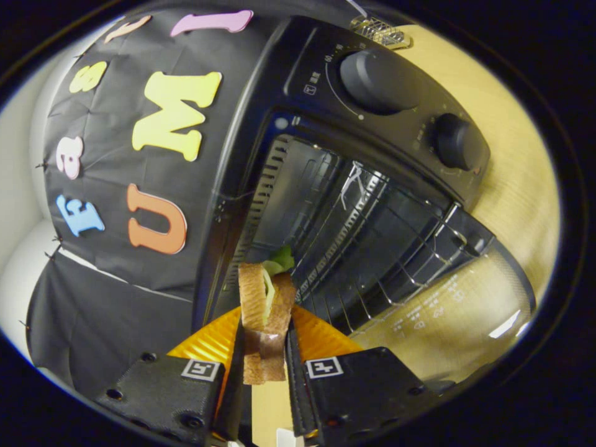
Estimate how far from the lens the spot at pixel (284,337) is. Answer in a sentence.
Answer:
From the viewpoint of this photo, the spot at pixel (284,337) is 101 millimeters away.
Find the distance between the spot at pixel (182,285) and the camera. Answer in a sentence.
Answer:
In camera coordinates, the spot at pixel (182,285) has a depth of 791 millimeters.
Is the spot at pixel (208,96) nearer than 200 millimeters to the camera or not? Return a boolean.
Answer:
False
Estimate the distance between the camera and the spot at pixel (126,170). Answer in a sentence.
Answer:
Seen from the camera, the spot at pixel (126,170) lies at a depth of 530 millimeters.
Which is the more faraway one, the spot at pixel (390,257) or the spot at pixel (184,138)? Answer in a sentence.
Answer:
Of the spot at pixel (390,257) and the spot at pixel (184,138), the one with the larger depth is the spot at pixel (184,138).
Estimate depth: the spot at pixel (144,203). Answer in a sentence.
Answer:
The depth of the spot at pixel (144,203) is 601 millimeters.
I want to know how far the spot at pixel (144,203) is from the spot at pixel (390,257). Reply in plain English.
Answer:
Straight-line distance, the spot at pixel (144,203) to the spot at pixel (390,257): 790 millimeters.
